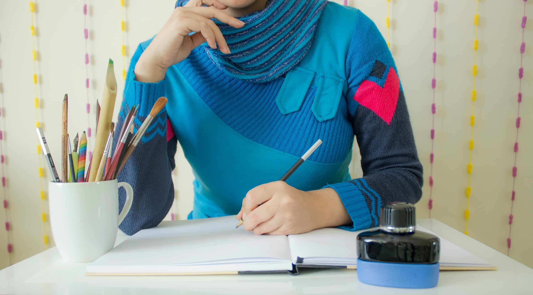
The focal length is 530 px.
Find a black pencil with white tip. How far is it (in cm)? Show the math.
Location: (293, 167)
Endpoints: (235, 227), (321, 140)
Span in pixels = sqrt((321 - 235)^2 + (227 - 140)^2) = 122 px
Real span ≈ 14.9 cm
Distance = focal length * real span / span in pixels = 530 * 14.9 / 122 = 64.7 cm
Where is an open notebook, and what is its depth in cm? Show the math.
Location: (242, 251)
Endpoints: (89, 263), (492, 267)
Span in pixels = sqrt((492 - 89)^2 + (267 - 263)^2) = 403 px
Real span ≈ 40.4 cm
Distance = focal length * real span / span in pixels = 530 * 40.4 / 403 = 53.1 cm
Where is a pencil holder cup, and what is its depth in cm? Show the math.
Location: (86, 217)
Endpoints: (63, 258), (108, 180)
Span in pixels = sqrt((108 - 63)^2 + (258 - 180)^2) = 90 px
Real span ≈ 9.3 cm
Distance = focal length * real span / span in pixels = 530 * 9.3 / 90 = 54.8 cm
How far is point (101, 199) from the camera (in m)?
0.548
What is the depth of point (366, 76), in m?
0.768
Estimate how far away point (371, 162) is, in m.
0.754
